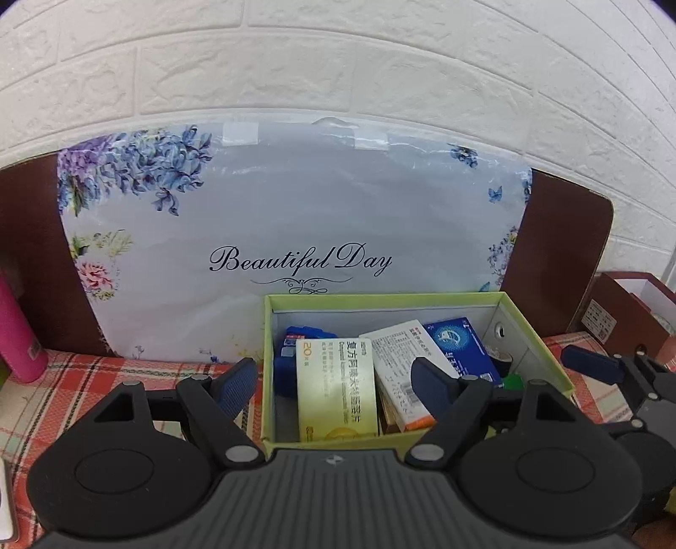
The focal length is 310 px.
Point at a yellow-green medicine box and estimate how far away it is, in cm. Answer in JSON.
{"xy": [336, 384], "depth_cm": 25.6}
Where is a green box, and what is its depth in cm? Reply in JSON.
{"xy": [496, 319], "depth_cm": 35.8}
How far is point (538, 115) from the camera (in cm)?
26.0
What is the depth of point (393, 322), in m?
0.343
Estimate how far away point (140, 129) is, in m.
0.217
